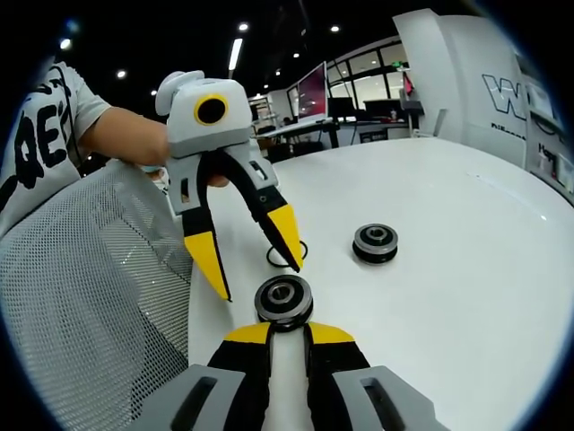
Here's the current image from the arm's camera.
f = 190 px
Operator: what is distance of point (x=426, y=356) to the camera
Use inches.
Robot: 3.0 in
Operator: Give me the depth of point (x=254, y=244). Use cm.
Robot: 22.1 cm
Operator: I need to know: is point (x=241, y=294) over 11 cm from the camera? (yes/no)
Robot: yes
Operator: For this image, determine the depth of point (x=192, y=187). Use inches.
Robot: 5.3 in
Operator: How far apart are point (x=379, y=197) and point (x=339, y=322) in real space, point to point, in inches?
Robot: 8.2 in
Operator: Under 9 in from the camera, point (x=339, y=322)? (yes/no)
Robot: yes
